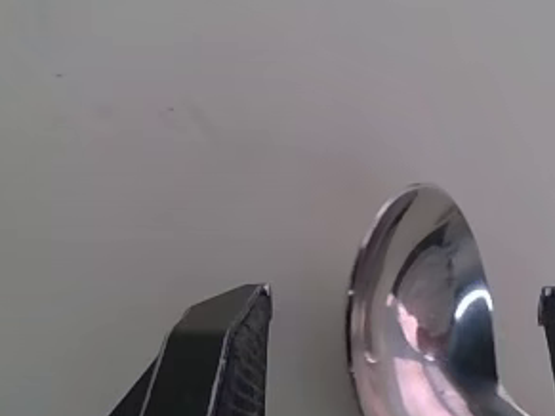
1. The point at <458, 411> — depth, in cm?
about 12.1 cm
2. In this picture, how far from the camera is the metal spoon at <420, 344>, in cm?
about 12.2 cm
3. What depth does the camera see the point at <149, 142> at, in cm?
about 13.6 cm
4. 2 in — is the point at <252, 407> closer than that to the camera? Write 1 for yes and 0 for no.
0
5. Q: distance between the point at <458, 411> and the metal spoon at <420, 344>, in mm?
about 13 mm
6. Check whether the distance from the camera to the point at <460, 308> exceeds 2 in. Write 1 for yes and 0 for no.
1
